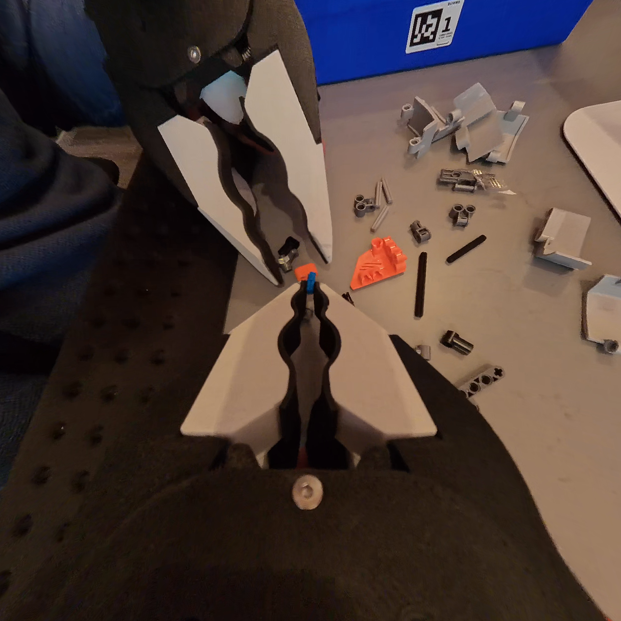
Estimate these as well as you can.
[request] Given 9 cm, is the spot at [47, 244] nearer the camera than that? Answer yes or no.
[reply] no
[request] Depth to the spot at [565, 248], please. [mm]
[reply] 171 mm or so.
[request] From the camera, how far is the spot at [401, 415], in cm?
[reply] Approximately 6.8 cm.
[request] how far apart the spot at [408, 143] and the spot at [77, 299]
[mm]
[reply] Looks like 283 mm.
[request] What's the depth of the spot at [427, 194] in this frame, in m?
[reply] The depth is 0.203 m.
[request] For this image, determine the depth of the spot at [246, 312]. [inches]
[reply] About 7.2 in.
